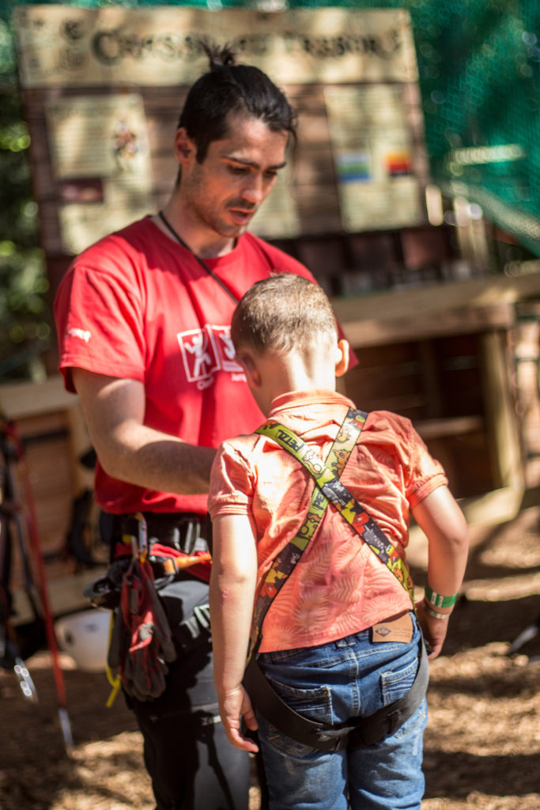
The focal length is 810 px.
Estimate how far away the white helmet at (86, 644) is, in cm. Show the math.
Edge pixels: (90, 609), (90, 672)
Physical size ≈ 32.3 cm
Apparent size = 672 - 609 = 63 px
Depth = focal length * physical size / apparent size = 810 * 32.3 / 63 = 415.3 cm
